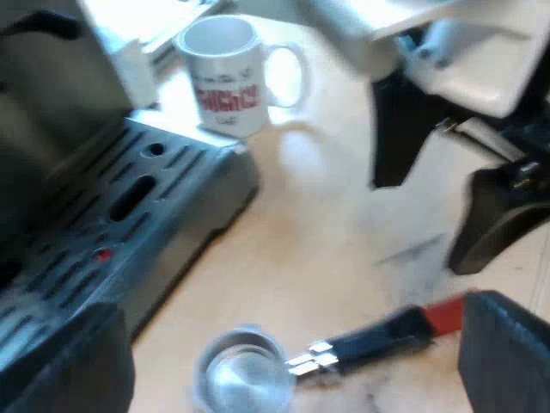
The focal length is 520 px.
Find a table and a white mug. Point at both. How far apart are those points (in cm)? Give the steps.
Table: pixel (326, 242), depth ≈ 44.0 cm
White mug: pixel (228, 77), depth ≈ 48.9 cm
Gap across the image ≈ 17.6 cm
Depth gap = 48.9 - 44.0 = 4.9 cm
Total distance = sqrt(gap across the image^2 + depth gap^2) = sqrt(17.6^2 + 4.9^2) = 18.3 cm
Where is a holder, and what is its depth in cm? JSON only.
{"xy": [245, 379], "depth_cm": 33.9}
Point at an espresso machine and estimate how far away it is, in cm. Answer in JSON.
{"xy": [51, 103], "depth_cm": 41.2}
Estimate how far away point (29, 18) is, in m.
0.319
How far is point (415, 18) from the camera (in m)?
0.188
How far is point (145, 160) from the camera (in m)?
0.437
